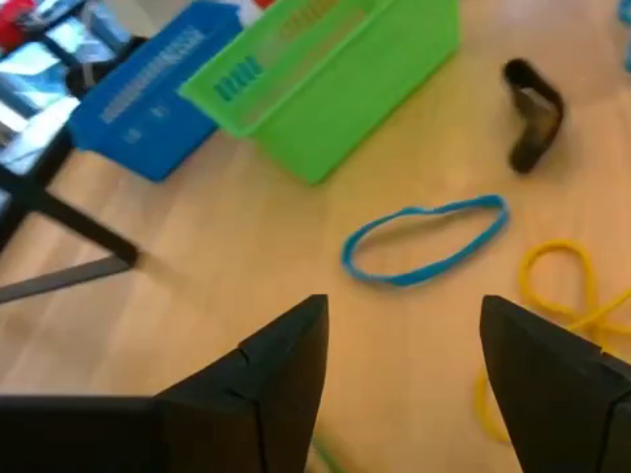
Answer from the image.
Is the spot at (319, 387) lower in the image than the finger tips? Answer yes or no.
Yes.
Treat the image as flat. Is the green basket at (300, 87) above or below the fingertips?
Above.
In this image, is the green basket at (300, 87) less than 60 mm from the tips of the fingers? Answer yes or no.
No.
